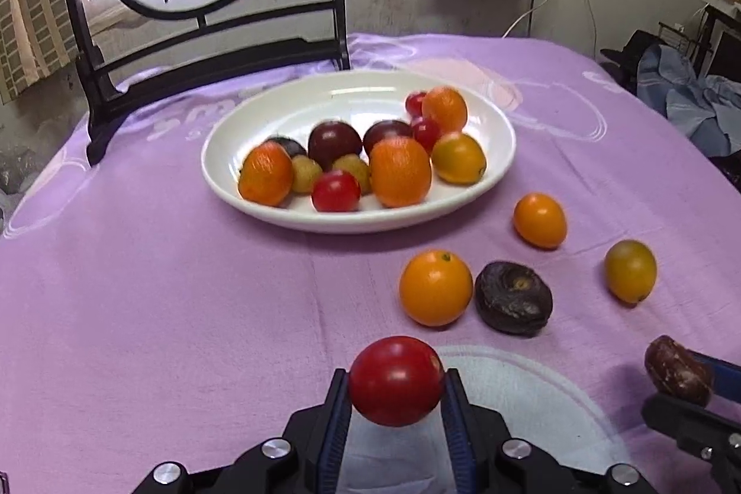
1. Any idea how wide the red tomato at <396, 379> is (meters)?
0.029 m
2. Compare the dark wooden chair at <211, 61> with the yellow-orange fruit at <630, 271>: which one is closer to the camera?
the yellow-orange fruit
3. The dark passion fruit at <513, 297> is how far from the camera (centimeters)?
18.3 cm
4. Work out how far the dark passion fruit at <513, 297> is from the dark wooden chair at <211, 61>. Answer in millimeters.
449 mm
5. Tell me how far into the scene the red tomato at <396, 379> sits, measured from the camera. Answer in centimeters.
10.3 cm
